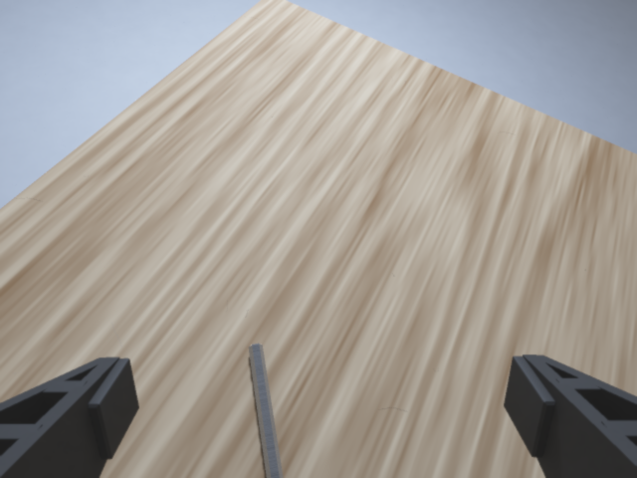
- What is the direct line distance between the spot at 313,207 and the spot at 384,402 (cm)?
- approximately 12.8 centimetres
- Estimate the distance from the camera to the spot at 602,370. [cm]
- approximately 25.1 centimetres
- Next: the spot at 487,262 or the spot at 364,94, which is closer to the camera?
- the spot at 487,262
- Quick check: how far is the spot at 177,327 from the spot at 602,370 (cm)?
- approximately 24.3 centimetres
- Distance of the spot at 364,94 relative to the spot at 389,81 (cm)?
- approximately 3.0 centimetres
